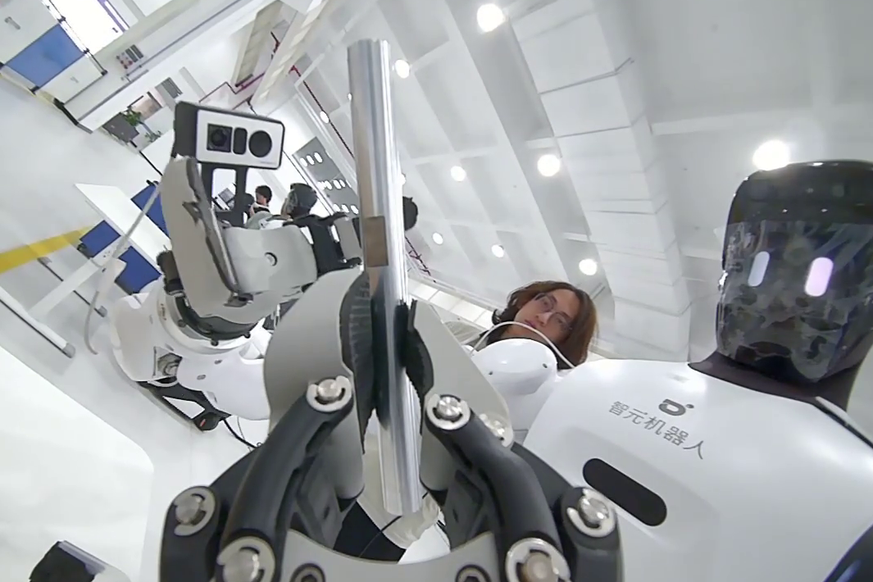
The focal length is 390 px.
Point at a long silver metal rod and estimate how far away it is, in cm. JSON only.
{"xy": [366, 57], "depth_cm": 11.0}
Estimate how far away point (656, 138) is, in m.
3.667
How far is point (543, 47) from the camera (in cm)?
364.7
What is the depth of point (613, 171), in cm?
403.5
